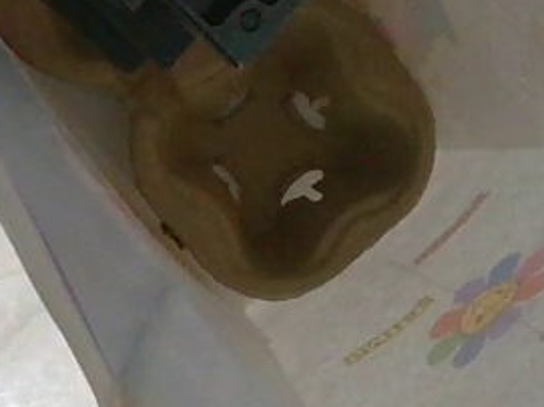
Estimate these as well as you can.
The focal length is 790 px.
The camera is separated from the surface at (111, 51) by 0.14 m.
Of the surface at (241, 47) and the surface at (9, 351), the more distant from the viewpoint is the surface at (9, 351).
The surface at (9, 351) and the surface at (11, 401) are 0.02 m apart.
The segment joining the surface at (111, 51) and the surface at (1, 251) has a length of 0.22 m.
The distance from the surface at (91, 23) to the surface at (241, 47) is 0.03 m.
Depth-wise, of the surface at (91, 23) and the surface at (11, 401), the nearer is the surface at (91, 23).
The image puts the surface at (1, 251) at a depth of 0.33 m.
